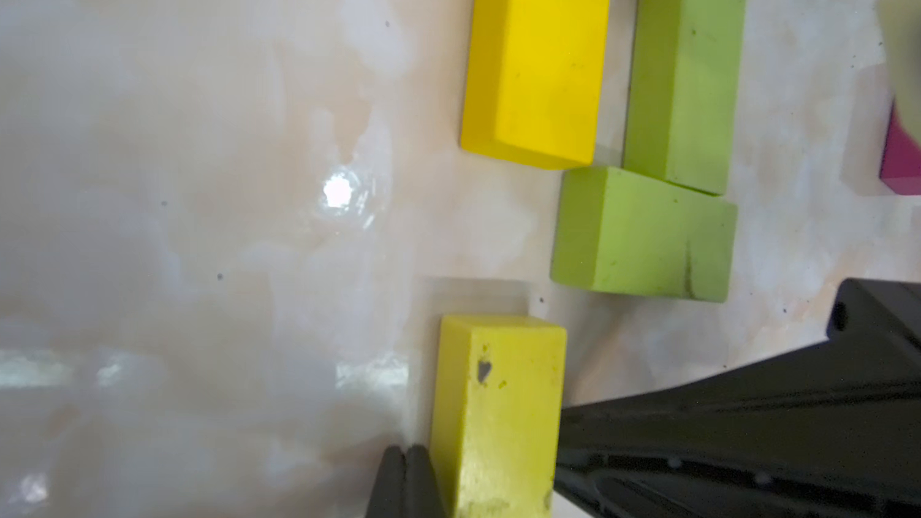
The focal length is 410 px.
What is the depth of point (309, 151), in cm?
8.6
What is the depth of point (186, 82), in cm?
7.6
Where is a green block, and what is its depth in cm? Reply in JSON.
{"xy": [689, 38], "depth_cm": 11.5}
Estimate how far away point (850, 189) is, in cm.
19.5
